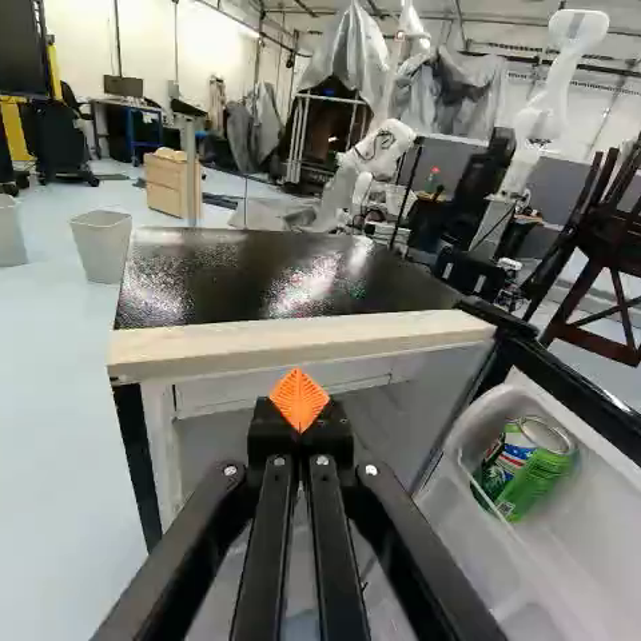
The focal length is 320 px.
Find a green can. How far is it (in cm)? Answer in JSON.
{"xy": [533, 453], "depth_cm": 32.2}
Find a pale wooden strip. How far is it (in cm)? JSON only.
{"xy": [179, 353], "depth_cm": 27.7}
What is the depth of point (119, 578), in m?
0.71
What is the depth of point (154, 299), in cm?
34.5
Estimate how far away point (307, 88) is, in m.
3.98
